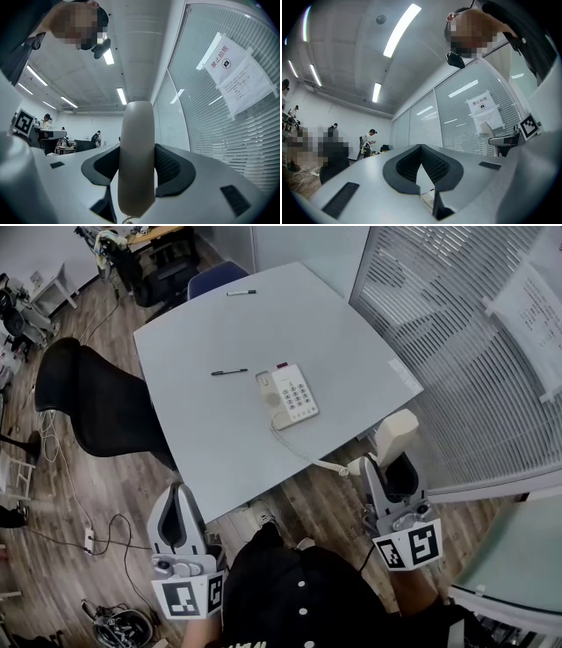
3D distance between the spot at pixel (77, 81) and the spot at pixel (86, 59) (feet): 4.9
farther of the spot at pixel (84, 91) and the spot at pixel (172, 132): spot at pixel (84, 91)
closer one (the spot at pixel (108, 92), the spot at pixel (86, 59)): spot at pixel (86, 59)
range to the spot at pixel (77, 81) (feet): 8.6
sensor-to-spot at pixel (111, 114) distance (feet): 14.8
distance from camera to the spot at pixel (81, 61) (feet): 5.9
